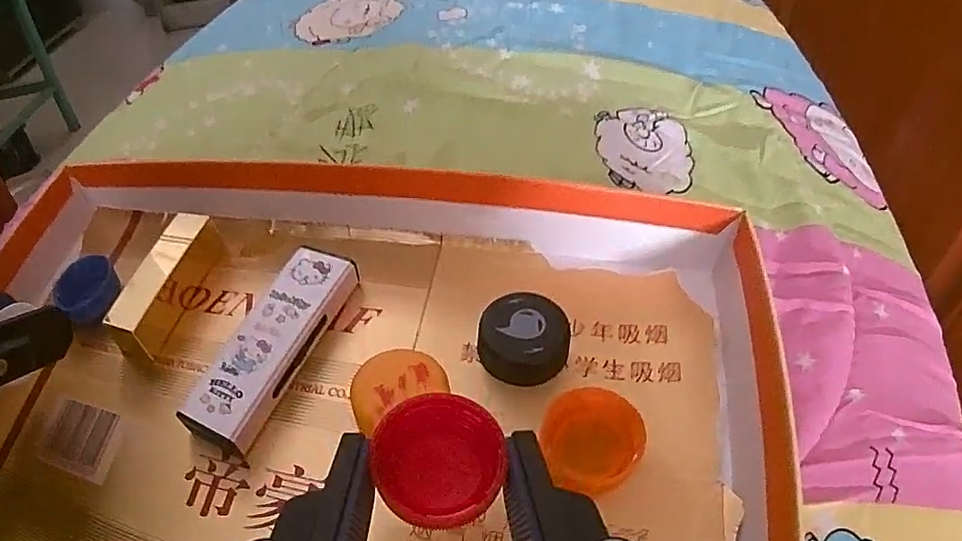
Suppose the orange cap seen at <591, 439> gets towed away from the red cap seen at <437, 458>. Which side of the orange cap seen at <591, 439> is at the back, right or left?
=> Left.
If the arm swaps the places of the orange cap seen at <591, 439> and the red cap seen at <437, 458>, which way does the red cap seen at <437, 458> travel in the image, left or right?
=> Right.
